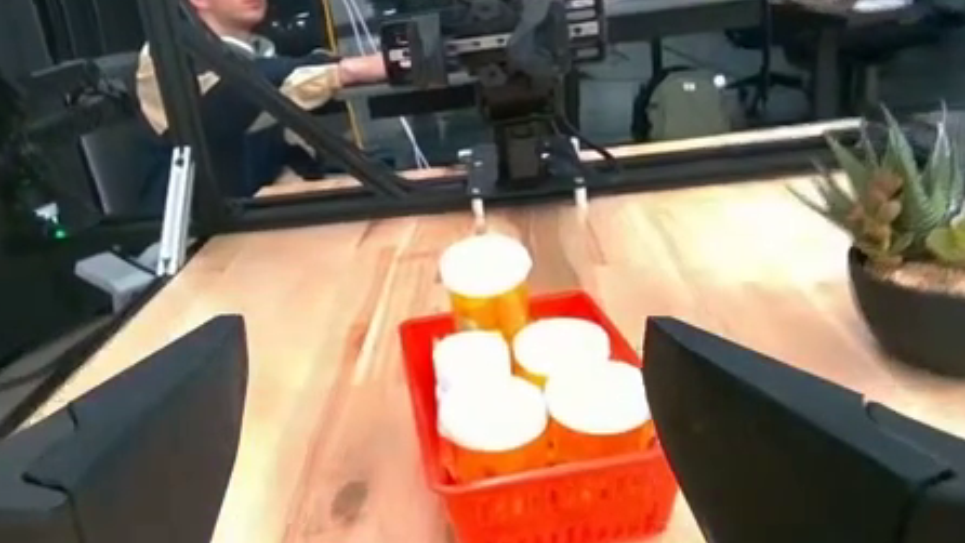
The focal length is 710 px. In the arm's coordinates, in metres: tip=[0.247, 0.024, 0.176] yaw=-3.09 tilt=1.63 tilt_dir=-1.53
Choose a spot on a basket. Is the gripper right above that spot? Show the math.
Basket: pixel (585, 505)
Going straight down, the gripper lands: below the image
Gap right in the image ≈ 0.049 m
Gap up in the image ≈ 0.144 m
Image right, in the arm's axes = (cos(yaw), sin(yaw)) = (cos(-3.09), sin(-3.09)) = (-0.999, -0.052)
Image up, in the arm's axes = (-sin(yaw), cos(yaw)) = (0.052, -0.999)
Move = gap right × image right + gap up × image up = 0.049 × (-0.999, -0.052) + 0.144 × (0.052, -0.999) = (-0.041, -0.146) m
New position = tip + move = (0.247, 0.024) + (-0.041, -0.146) = (0.206, -0.122) m
Length of the move = √((-0.041)² + (-0.146)²) = 0.152 m
Lined up (within 0.02 m)? 0.152 ≥ 0.02, so no
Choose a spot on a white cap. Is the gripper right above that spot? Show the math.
White cap: pixel (485, 262)
Going straight down, the gripper lands: below the image
Gap right in the image ≈ 0.028 m
Gap up in the image ≈ 0.238 m
Image right, in the arm's axes = (cos(yaw), sin(yaw)) = (cos(-3.09), sin(-3.09)) = (-0.999, -0.052)
Image up, in the arm's axes = (-sin(yaw), cos(yaw)) = (0.052, -0.999)
Move = gap right × image right + gap up × image up = 0.028 × (-0.999, -0.052) + 0.238 × (0.052, -0.999) = (-0.016, -0.239) m
New position = tip + move = (0.247, 0.024) + (-0.016, -0.239) = (0.231, -0.215) m
Length of the move = √((-0.016)² + (-0.239)²) = 0.240 m
Lined up (within 0.02 m)? 0.240 ≥ 0.02, so no
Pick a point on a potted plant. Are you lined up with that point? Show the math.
Potted plant: pixel (955, 262)
Going straight down, the gripper lands: below the image
Gap right in the image ≈ 0.273 m
Gap up in the image ≈ 0.242 m
Image right, in the arm's axes = (cos(yaw), sin(yaw)) = (cos(-3.09), sin(-3.09)) = (-0.999, -0.052)
Image up, in the arm's axes = (-sin(yaw), cos(yaw)) = (0.052, -0.999)
Move = gap right × image right + gap up × image up = 0.273 × (-0.999, -0.052) + 0.242 × (0.052, -0.999) = (-0.260, -0.256) m
New position = tip + move = (0.247, 0.024) + (-0.260, -0.256) = (-0.013, -0.232) m
Length of the move = √((-0.260)² + (-0.256)²) = 0.365 m
Lined up (within 0.02 m)? 0.365 ≥ 0.02, so no
